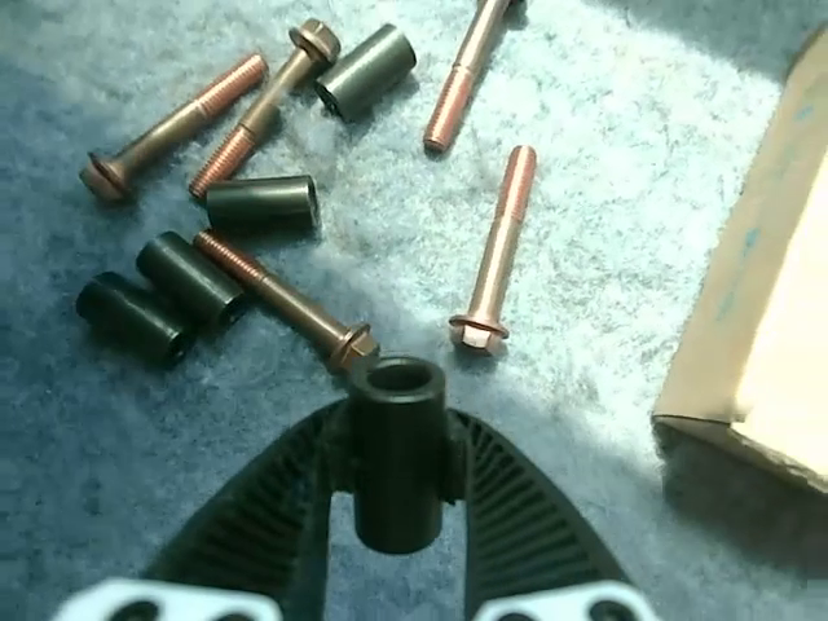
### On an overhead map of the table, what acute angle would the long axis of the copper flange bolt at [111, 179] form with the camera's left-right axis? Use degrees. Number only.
48

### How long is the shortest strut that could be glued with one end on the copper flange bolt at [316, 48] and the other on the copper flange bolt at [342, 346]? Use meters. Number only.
0.011

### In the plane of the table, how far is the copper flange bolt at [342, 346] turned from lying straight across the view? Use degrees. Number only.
42

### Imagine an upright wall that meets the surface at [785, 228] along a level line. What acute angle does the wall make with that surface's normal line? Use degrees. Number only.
89

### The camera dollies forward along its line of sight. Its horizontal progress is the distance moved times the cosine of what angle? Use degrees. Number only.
81

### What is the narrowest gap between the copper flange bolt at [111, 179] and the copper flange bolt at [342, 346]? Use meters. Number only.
0.024

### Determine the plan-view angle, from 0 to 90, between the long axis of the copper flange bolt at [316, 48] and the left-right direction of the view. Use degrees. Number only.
47

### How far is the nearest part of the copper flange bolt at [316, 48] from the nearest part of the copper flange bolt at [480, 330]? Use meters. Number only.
0.069

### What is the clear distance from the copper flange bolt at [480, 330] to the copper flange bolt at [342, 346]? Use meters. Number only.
0.024

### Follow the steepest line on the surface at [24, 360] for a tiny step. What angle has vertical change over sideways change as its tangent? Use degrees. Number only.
0

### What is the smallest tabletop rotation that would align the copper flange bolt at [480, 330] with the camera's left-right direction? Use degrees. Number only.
70

